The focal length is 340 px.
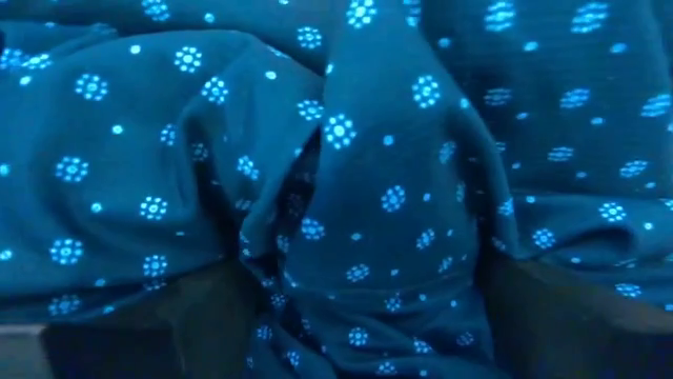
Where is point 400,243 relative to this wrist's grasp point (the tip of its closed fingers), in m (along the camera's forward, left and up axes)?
(-0.025, -0.005, 0.006)

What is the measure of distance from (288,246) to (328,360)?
0.034 meters

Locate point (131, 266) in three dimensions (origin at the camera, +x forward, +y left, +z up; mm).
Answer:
(80, 49, -18)

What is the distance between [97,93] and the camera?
2.97 inches

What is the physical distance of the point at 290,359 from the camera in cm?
9.2

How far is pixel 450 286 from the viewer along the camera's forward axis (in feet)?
0.305

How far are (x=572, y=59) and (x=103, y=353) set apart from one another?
0.394 ft

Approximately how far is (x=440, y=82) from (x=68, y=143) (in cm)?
8.4

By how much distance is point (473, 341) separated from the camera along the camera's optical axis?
0.094 metres

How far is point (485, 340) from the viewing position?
0.093 metres

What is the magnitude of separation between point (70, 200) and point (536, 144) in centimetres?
12.4

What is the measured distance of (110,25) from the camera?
84mm

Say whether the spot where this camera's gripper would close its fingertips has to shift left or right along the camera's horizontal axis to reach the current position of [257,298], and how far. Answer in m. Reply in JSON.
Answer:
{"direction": "left", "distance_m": 0.034}

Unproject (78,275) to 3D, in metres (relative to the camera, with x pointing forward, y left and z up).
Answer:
(0.078, 0.060, -0.019)

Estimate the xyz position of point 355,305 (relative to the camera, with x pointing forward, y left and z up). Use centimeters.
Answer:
(8.8, -0.4, -3.0)

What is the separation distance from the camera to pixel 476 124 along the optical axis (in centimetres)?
8.0

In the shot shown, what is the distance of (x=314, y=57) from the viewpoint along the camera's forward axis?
0.286 ft

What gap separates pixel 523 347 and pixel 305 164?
0.069m

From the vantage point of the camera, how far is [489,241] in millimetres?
95

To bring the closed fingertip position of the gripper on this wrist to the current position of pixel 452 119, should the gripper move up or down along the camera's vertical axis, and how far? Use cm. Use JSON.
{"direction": "up", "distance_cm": 3.6}

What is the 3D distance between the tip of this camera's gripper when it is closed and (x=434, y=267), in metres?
0.026
